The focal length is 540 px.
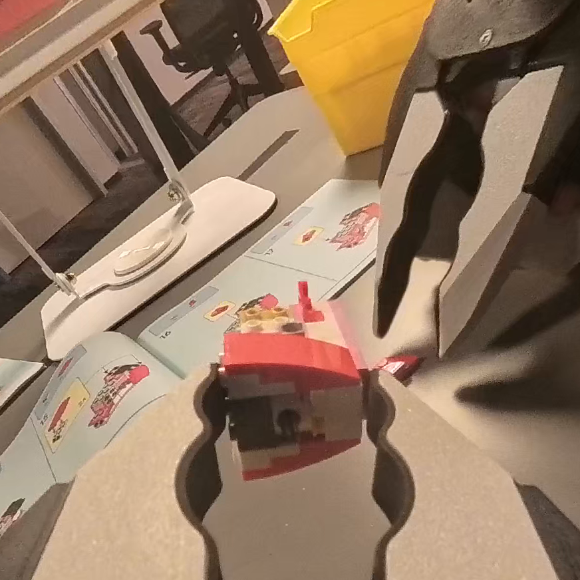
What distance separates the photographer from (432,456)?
0.095m

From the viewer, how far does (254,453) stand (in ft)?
0.436

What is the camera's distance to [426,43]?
263 mm

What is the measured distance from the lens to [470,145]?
10.02 inches

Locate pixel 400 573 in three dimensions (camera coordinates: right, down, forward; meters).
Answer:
(0.016, 0.041, 0.069)

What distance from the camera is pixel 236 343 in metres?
0.131

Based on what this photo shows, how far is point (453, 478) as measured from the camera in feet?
0.293

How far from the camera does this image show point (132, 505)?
0.272ft

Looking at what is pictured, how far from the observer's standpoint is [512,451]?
0.176m

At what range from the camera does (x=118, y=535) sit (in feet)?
0.251
